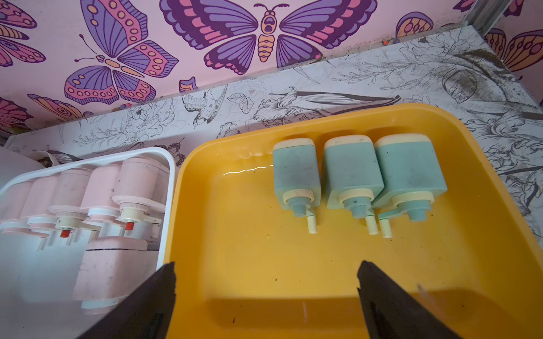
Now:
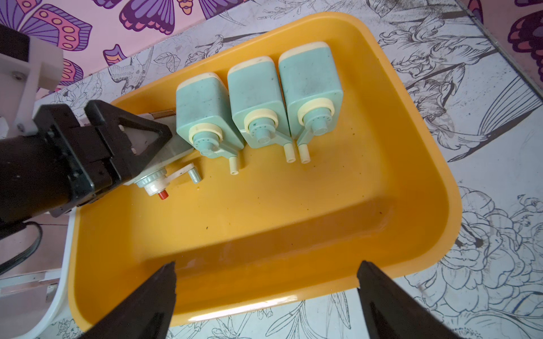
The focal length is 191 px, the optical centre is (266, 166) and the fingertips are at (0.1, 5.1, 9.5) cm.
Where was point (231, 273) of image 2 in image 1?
[302, 336]
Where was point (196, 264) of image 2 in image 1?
[263, 317]
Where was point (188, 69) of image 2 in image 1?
[282, 128]
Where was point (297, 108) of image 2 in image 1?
[397, 193]
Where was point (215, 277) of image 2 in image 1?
[285, 337]
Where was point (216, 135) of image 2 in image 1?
[310, 200]
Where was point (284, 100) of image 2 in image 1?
[385, 184]
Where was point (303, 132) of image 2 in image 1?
[392, 211]
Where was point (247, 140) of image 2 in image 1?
[330, 203]
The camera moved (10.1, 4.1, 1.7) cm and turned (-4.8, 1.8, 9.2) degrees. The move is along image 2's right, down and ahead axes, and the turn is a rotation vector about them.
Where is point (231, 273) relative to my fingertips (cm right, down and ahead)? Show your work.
Match in image 1: (302, 336)
Lens distortion: small
With the camera's turn undone = (302, 336) rotated by (4.8, -1.8, -9.2) degrees = (317, 302)
Shift in x = 317 - 231 = 86 px
Pixels from centre = 317 - 266 = 51 px
Depth = (focal length * move right - pixels from centre * move ahead) / shift = (191 * 10.1 - 51 * 1.7) / 86 = (1929.1 - 86.7) / 86 = 1842.4 / 86 = 21.4 cm
Right of the camera ~ -4.0 cm
Down from the camera ~ 11.2 cm
From the fingertips = (right, down, depth) - fingertips = (-4.0, 11.2, 21.4) - (0.1, 5.1, 9.5) = (-4.1, 6.1, 11.9) cm
Is that point where the fingertips would close? no
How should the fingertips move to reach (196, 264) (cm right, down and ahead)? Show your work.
Match in image 1: (263, 317)
Lens distortion: small
With the camera's turn undone = (263, 317) rotated by (4.8, -1.8, -9.2) degrees = (279, 292)
Shift in x = 279 - 196 = 83 px
Pixels from centre = 279 - 266 = 13 px
Depth = (focal length * move right - pixels from centre * move ahead) / shift = (191 * 10.1 - 13 * 1.7) / 83 = (1929.1 - 22.1) / 83 = 1907 / 83 = 23.0 cm
Right of the camera ~ -8.5 cm
Down from the camera ~ 11.0 cm
From the fingertips = (right, down, depth) - fingertips = (-8.5, 11.0, 23.0) - (0.1, 5.1, 9.5) = (-8.6, 5.9, 13.5) cm
Is that point where the fingertips would close? no
